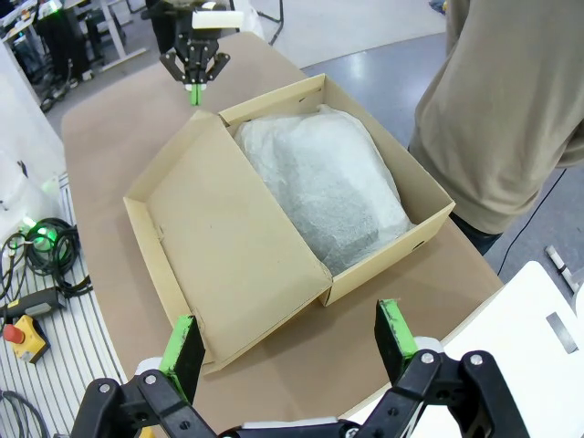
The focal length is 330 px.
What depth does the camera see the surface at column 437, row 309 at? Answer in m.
Roughly 0.437 m.

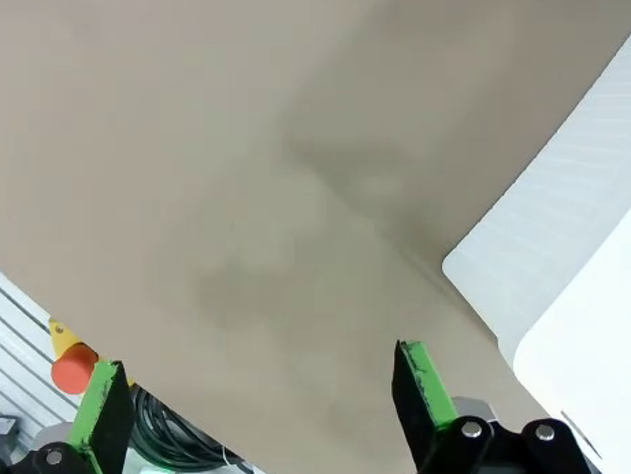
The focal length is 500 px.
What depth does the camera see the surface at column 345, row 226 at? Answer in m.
Roughly 0.324 m.

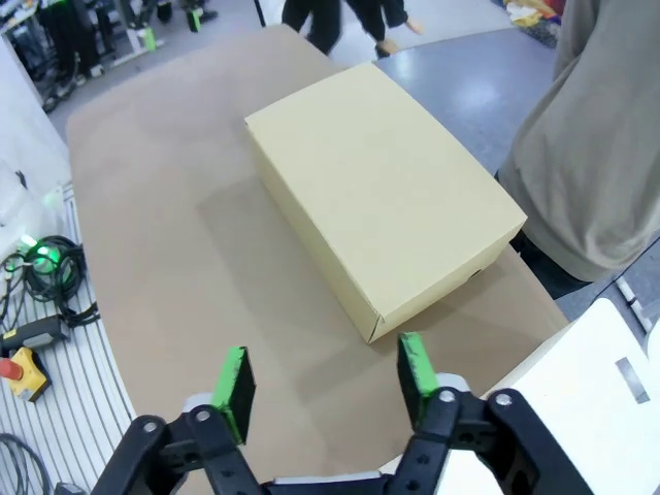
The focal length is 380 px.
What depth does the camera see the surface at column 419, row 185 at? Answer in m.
Roughly 0.419 m.

